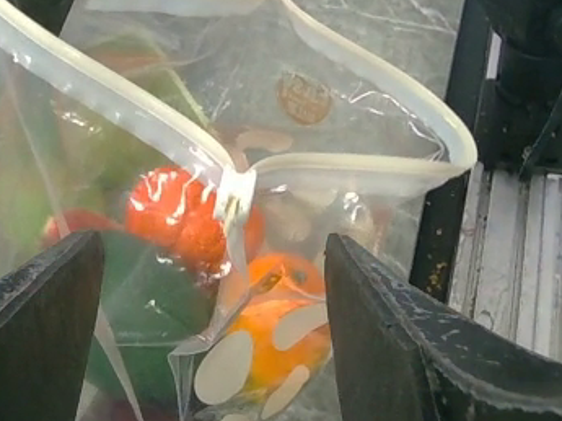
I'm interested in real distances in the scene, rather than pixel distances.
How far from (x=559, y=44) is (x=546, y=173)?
107mm

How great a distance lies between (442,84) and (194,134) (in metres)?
0.51

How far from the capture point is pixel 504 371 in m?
0.08

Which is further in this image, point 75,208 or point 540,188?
point 540,188

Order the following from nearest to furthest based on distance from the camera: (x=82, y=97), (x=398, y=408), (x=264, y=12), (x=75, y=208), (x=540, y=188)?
(x=398, y=408) < (x=82, y=97) < (x=75, y=208) < (x=264, y=12) < (x=540, y=188)

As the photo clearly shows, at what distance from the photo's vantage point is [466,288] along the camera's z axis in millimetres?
493

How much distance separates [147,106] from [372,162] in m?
0.07

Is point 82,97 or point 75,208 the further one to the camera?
point 75,208

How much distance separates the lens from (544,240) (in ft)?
1.66

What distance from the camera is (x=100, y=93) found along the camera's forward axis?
179 millimetres

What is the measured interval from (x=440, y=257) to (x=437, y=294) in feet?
0.11

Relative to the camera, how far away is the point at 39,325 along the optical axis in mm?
104

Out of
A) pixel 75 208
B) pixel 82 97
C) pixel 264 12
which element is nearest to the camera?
pixel 82 97

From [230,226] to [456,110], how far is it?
19.33 inches

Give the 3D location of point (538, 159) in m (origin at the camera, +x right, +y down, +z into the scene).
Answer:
(0.214, -0.044, 0.545)

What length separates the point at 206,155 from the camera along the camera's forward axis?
0.18m

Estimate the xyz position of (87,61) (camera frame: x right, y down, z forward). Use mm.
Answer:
(-55, -43, 177)

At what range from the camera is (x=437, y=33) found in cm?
69.1

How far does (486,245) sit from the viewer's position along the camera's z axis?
51.4cm

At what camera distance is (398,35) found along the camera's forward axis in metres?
0.70

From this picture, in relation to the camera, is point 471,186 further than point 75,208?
Yes

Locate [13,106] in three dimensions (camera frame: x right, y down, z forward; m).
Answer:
(-0.083, -0.032, 0.190)

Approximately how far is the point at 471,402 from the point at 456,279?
443mm
